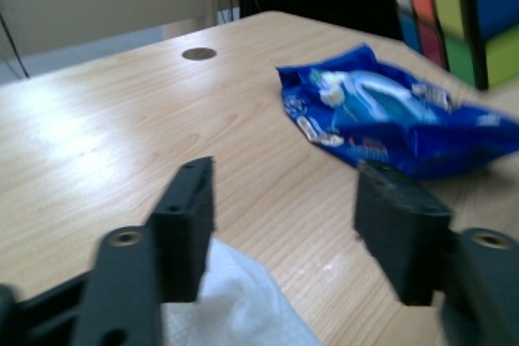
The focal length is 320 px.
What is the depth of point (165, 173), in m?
0.259
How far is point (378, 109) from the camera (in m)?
0.277
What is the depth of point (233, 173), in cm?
26.0
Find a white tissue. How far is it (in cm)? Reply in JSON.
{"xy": [243, 322], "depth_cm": 13.1}
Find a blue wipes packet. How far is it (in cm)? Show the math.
Pixel: (369, 113)
Endpoints: (281, 67), (482, 166)
Span in the image = √((482 − 281)² + (166 − 67)²) = 224 px
Real span ≈ 21.2 cm
Distance from the camera = focal length × real span ÷ span in the image = 320 × 21.2 ÷ 224 = 30.3 cm
